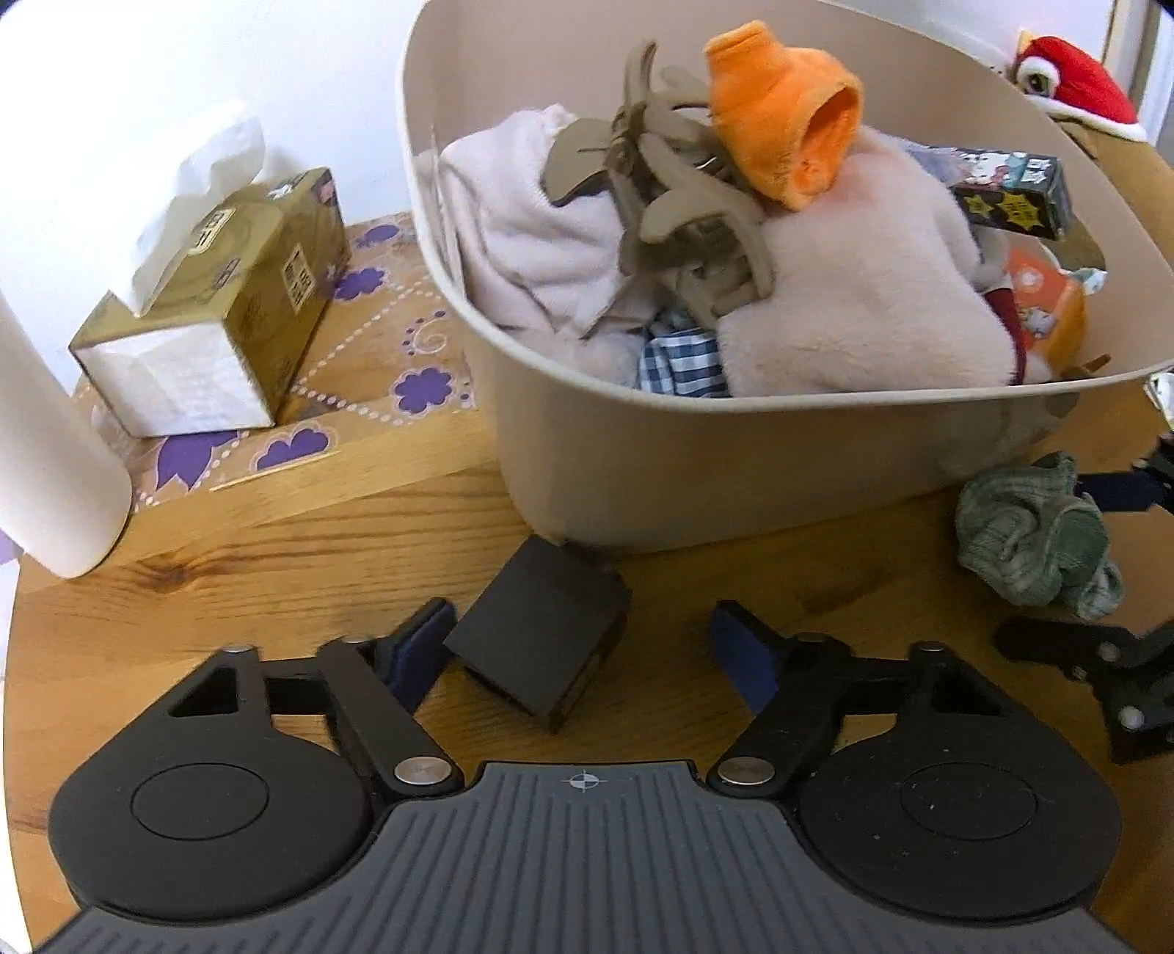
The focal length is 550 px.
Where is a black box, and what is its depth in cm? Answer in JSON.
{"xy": [540, 646], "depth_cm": 13.2}
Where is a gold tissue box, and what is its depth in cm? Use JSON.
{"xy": [221, 309], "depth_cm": 16.7}
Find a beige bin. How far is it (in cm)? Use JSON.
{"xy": [734, 456], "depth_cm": 9.2}
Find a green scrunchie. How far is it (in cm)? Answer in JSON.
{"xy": [1035, 544], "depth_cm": 13.5}
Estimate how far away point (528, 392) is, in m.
0.076
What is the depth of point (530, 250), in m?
0.147
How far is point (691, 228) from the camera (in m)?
0.116
